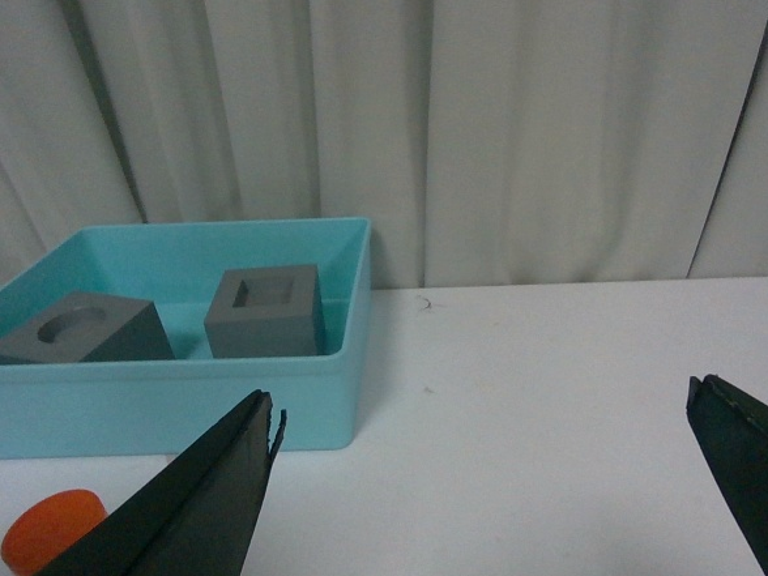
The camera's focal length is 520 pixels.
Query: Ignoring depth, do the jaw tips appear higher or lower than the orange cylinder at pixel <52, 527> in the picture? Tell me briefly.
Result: The jaw tips are higher in the picture.
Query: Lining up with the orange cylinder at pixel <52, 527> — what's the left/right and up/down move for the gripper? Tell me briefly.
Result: Just 20.9 centimeters left and 18.9 centimeters down.
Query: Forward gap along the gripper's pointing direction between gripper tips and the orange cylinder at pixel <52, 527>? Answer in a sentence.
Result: The orange cylinder at pixel <52, 527> is 9.9 centimeters ahead.
